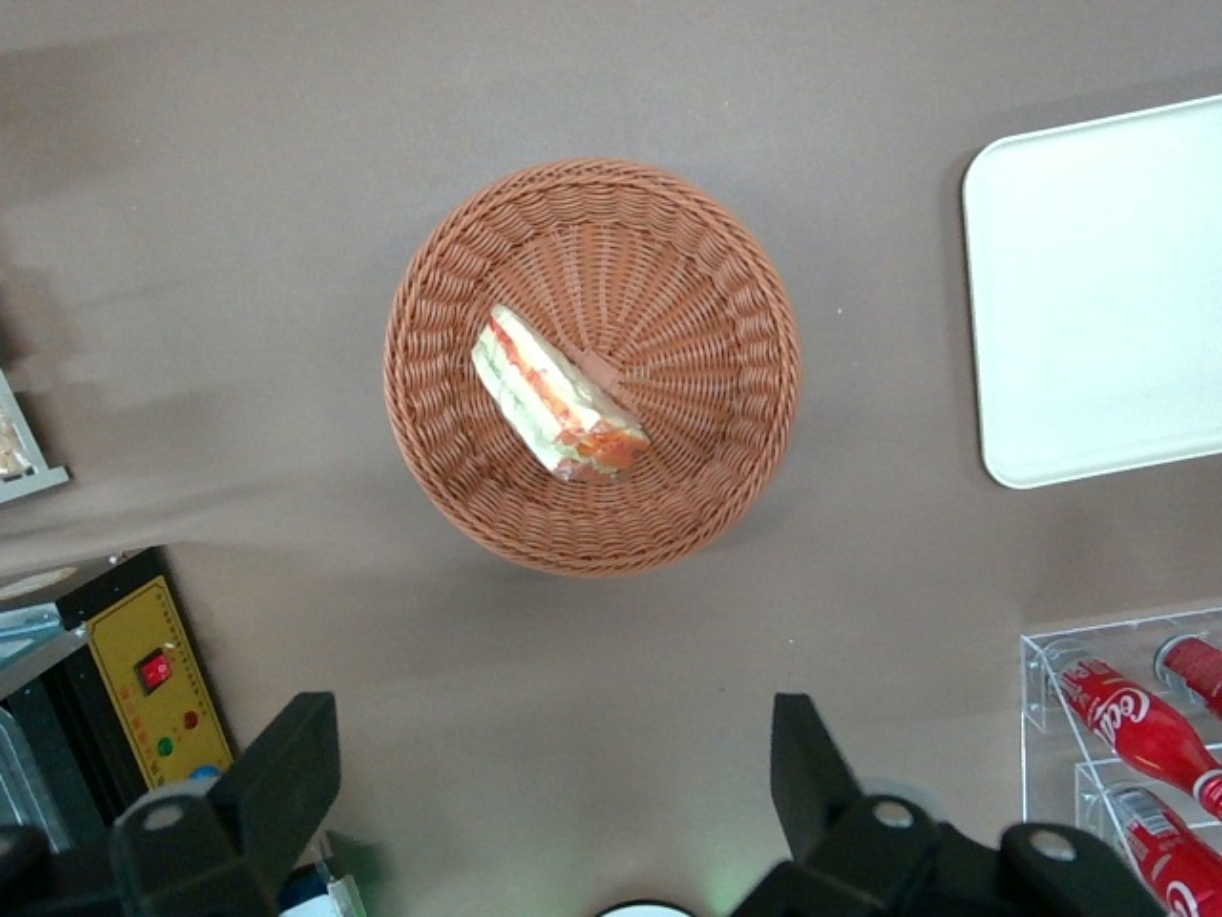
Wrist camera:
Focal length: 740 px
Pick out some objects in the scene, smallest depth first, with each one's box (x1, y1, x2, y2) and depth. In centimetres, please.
1. wrapped sandwich: [472, 306, 649, 481], 45.7 cm
2. red Coca-Cola bottle: [1106, 785, 1222, 917], 50.6 cm
3. black and yellow machine: [0, 548, 233, 848], 50.8 cm
4. red Coca-Cola bottle: [1044, 640, 1222, 818], 52.8 cm
5. brown wicker basket: [384, 160, 800, 575], 54.6 cm
6. white tray: [964, 96, 1222, 487], 55.2 cm

